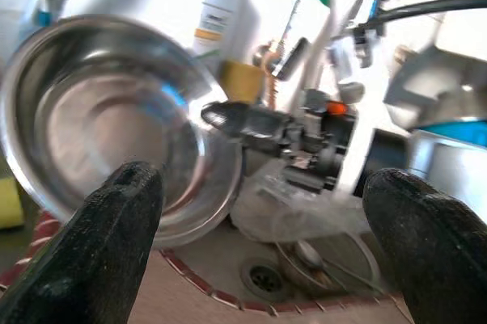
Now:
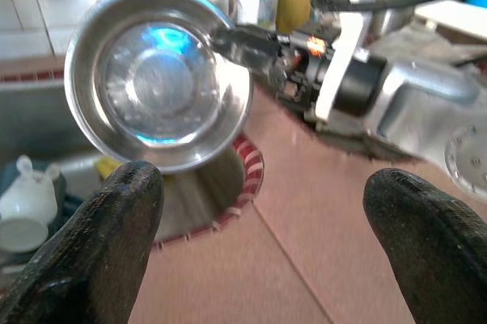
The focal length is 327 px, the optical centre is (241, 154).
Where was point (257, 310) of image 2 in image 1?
out of view
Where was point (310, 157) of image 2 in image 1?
hidden
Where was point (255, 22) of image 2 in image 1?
hidden
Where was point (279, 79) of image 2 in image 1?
moved
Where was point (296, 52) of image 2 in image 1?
moved
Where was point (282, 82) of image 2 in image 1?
moved
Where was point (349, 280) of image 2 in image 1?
out of view
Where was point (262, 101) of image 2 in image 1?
hidden
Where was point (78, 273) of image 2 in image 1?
on the gripper
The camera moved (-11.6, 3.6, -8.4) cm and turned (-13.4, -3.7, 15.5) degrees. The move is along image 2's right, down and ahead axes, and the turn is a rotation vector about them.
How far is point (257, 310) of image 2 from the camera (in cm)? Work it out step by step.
In image 1: out of view, so can't triangulate
Depth: about 19.2 cm
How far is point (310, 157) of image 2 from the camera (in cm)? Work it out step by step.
In image 1: hidden, so can't triangulate
Depth: about 31.5 cm
